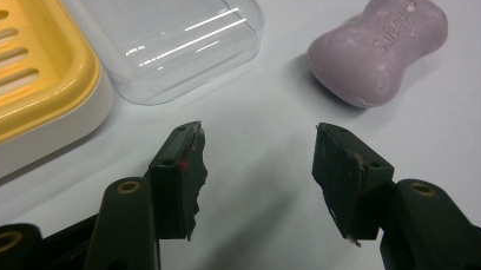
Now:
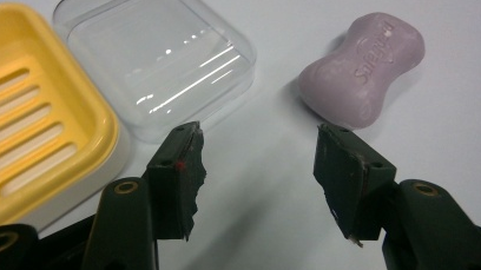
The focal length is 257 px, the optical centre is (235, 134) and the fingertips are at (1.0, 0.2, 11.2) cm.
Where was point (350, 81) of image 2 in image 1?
[368, 50]
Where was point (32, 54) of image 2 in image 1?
out of view
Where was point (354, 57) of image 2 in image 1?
[373, 27]
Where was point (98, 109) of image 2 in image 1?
[77, 49]
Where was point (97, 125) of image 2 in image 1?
[72, 66]
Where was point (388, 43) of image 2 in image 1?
[410, 17]
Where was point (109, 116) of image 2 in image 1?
[89, 59]
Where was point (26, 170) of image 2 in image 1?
out of view
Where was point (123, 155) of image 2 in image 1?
[101, 108]
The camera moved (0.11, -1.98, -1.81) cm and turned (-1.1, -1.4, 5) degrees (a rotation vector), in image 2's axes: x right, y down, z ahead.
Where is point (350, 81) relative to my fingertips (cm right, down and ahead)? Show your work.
In image 1: (368, 50)
Lens distortion: small
With the camera's turn undone = (368, 50) rotated by (1.1, 1.4, -5) degrees = (369, 32)
Disparity in y = 32 - 81 = -49 px
Pixels from centre = 32 - 134 = -102 px
Depth = (focal length · move down - pixels from centre · move ahead) / disparity = (257 · (-1.98) - (-102) · (-1.81)) / (-49) = (-508.86 - 184.62) / (-49) = -693.48 / (-49) = 14.2 cm
Right of the camera = (x - centre x) · depth / focal length = (350 - 235) · 14.2 / 257 = 6.4 cm
Down from the camera = (y - centre y) · depth / focal length = (81 - 134) · 14.2 / 257 = -2.9 cm
From the fingertips = (right, down, depth) - fingertips = (6.4, -2.9, 14.2) - (1.0, 0.2, 11.2) = (5.4, -3.1, 3.0) cm
Between the fingers? no
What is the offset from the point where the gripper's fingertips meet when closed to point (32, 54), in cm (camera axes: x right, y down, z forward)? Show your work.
In image 1: out of view, so can't triangulate
Depth ≈ 16.7 cm
Right of the camera ≈ -13.4 cm
Down from the camera ≈ -5.3 cm
From the fingertips = (right, down, depth) - fingertips = (-13.4, -5.3, 16.7) - (1.0, 0.2, 11.2) = (-14.4, -5.5, 5.5) cm
Between the fingers? no
